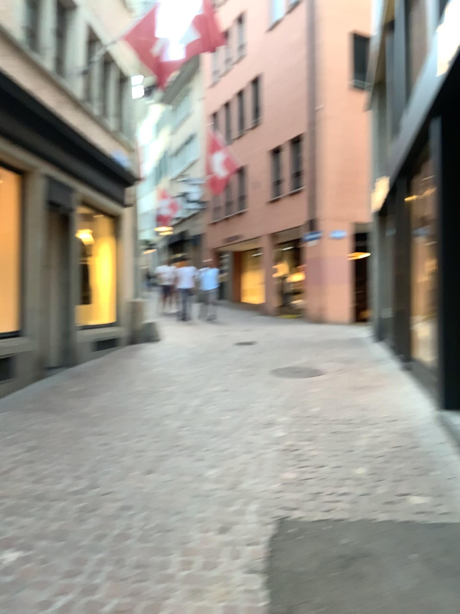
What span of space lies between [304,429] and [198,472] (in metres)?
1.25

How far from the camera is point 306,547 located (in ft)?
8.16

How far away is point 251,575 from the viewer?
225cm

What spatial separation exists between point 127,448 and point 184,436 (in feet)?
1.67

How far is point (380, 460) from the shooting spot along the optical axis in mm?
3596

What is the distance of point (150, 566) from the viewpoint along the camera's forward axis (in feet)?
7.67

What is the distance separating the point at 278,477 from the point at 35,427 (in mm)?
2318

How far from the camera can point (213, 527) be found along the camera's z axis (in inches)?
106

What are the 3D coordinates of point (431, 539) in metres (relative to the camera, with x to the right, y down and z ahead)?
(1.00, 1.18, 2.54)

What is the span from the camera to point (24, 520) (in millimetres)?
2828

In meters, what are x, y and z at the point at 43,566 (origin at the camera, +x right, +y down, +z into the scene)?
(-0.86, 1.23, 2.38)

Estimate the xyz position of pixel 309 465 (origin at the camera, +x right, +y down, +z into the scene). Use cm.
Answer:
(55, 114, 355)

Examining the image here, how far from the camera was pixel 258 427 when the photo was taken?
4.48 metres

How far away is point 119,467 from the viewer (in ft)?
11.7

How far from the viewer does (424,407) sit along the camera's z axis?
480 cm
